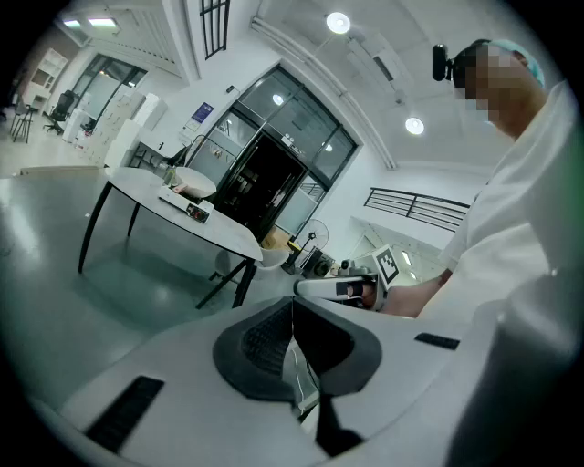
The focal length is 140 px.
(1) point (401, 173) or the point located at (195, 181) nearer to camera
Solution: The point located at (195, 181).
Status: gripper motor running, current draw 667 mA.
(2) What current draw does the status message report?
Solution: The reported current draw is 667 mA.
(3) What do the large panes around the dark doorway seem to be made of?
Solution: They seem to be made of glass.
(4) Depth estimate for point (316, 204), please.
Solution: 408 centimeters.
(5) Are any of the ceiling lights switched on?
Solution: Yes, several ceiling lights are on.
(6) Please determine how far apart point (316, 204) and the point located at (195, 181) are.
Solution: 362 centimeters.
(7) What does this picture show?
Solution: A fisheye view of a bright indoor room with a table, a dark doorway, and a person in white on the right, with black gripper jaws in the foreground.
